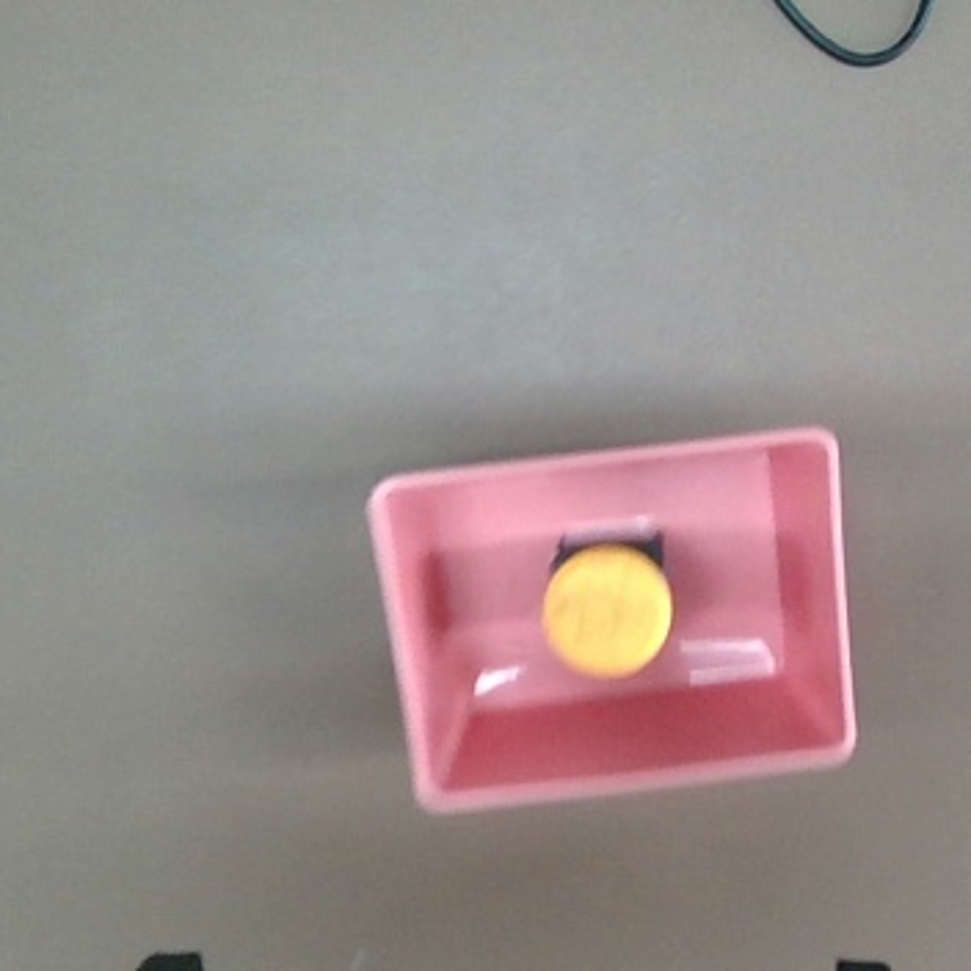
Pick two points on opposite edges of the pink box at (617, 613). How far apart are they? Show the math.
Physical span ≈ 12.1 cm
Edge pixels: (599, 454), (638, 791)
Apparent span = √((638 − 599)² + (791 − 454)²) = 339 px
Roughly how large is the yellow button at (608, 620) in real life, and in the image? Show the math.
Physical span ≈ 4.1 cm
Edge pixels: (608, 544), (608, 677)
Apparent span = 677 − 544 = 133 px
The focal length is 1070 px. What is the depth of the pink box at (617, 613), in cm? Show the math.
Distance = focal length × physical span / apparent span = 1070 × 12.1 / 339 = 38.2 cm
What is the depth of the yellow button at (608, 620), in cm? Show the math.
Distance = focal length × physical span / apparent span = 1070 × 4.1 / 133 = 33.0 cm
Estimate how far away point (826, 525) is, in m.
0.341
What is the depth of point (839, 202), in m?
0.380
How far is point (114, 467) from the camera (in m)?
0.390
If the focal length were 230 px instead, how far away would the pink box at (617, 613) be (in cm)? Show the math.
Distance = focal length × physical span / apparent span = 230 × 12.1 / 339 = 8.2 cm
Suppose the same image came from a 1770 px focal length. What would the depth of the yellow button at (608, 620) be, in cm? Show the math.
Distance = focal length × physical span / apparent span = 1770 × 4.1 / 133 = 54.6 cm
